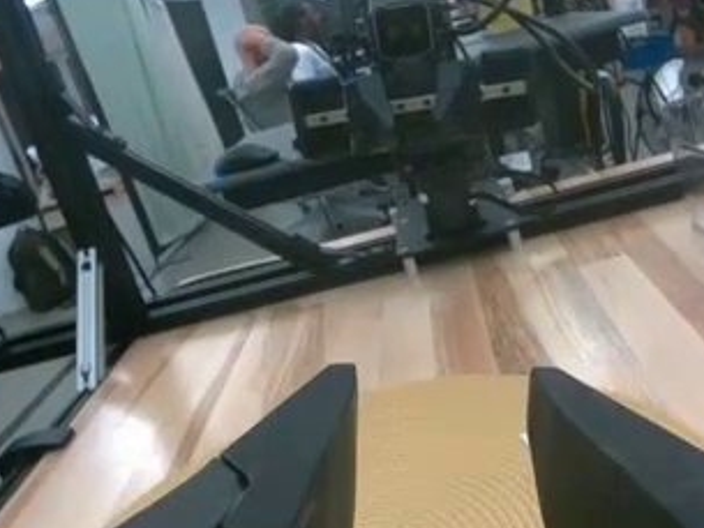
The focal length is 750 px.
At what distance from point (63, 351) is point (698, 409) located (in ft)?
2.145

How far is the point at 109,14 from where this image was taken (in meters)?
4.382

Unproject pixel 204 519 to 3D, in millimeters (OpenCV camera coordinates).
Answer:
(-12, 21, 63)

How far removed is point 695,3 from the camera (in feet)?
13.686

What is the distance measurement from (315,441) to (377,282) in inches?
26.96

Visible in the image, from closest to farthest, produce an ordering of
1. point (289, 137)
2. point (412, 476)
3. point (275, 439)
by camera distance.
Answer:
1. point (275, 439)
2. point (412, 476)
3. point (289, 137)

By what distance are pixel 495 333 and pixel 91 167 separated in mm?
440

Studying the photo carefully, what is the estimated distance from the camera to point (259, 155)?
1.249 metres

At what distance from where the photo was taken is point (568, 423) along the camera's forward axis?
0.087 metres

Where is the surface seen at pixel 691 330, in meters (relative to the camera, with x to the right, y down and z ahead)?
(0.225, 0.044, 0.490)

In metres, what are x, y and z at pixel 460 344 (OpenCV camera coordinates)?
(0.083, 0.062, 0.573)

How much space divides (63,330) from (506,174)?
52.4cm

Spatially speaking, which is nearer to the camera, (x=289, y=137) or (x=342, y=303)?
(x=342, y=303)

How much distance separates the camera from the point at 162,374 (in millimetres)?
691

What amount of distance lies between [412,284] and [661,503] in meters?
0.661

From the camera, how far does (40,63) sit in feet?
2.368

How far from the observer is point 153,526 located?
0.204 ft

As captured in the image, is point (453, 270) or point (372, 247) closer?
point (453, 270)

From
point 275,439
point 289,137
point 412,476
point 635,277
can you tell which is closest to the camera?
point 275,439

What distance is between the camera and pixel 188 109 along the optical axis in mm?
4851

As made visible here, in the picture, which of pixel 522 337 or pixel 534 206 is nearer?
pixel 522 337

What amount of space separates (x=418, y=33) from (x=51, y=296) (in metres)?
4.174

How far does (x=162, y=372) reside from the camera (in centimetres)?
69.8
